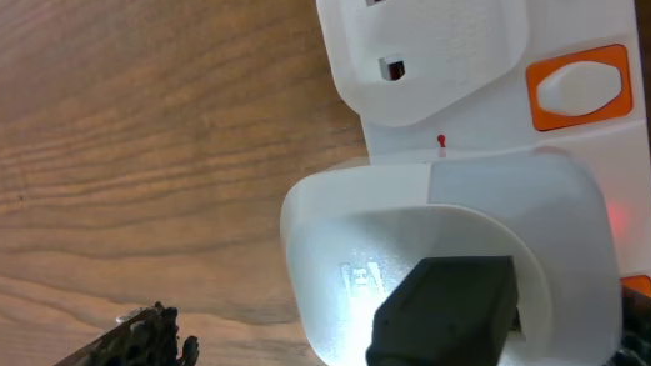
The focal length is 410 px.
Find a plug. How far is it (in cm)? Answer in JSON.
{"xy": [425, 28], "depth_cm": 9.3}
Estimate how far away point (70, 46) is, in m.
0.187
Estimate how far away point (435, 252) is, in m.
0.073
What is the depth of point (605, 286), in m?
0.069
